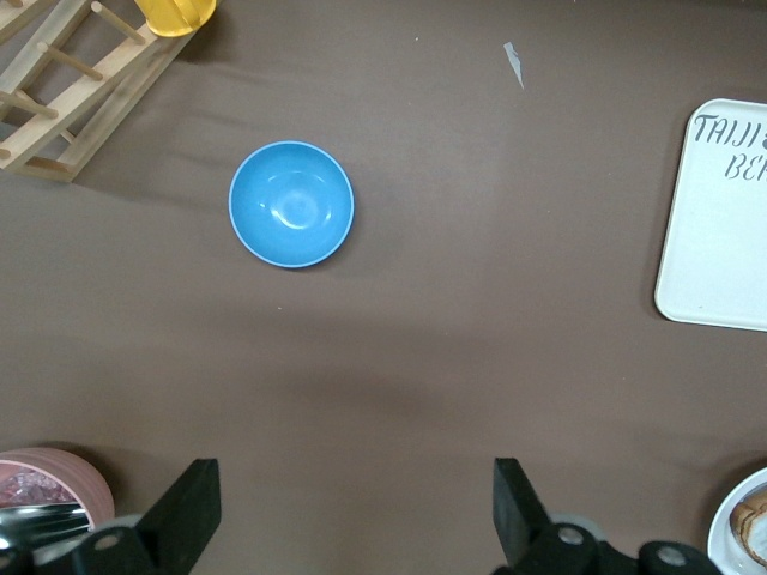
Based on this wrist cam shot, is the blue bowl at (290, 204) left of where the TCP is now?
Yes
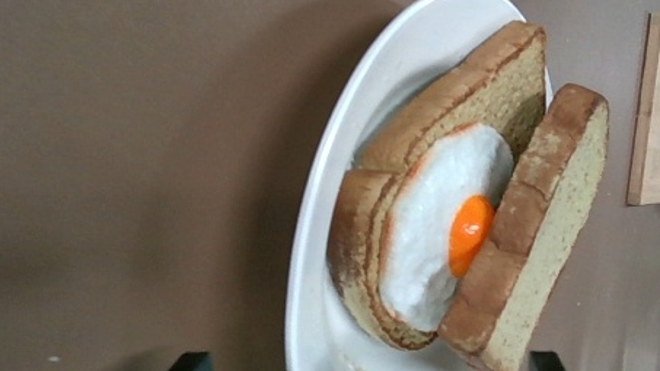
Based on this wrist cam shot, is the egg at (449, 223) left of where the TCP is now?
No
